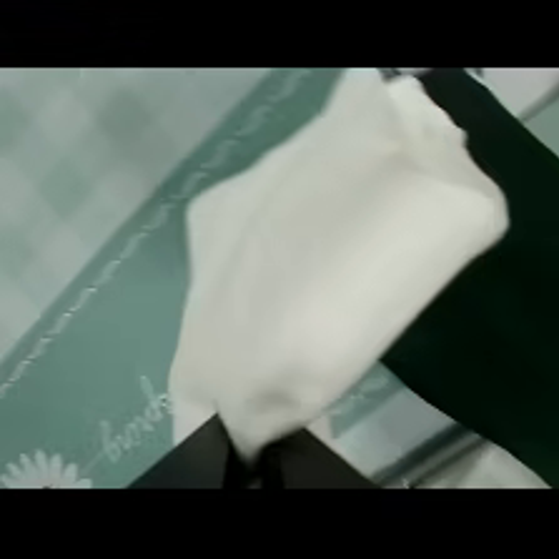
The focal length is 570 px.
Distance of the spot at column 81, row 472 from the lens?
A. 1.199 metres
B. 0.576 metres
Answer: B
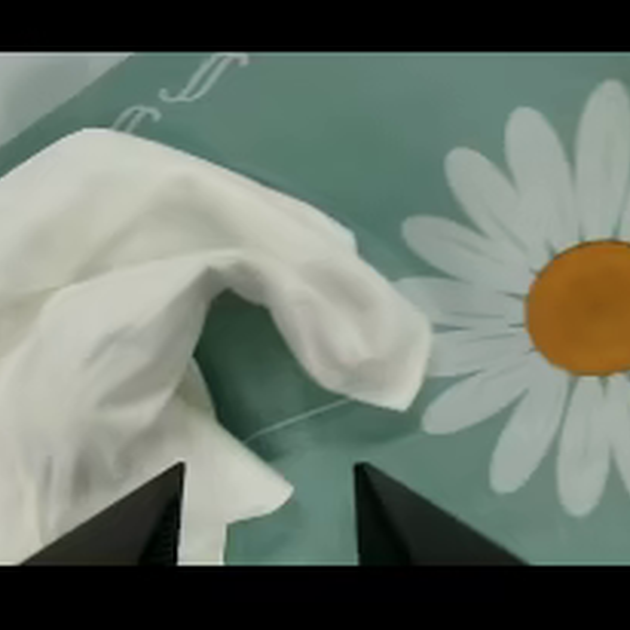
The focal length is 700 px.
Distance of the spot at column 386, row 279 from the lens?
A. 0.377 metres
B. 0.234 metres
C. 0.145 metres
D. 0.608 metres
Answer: B
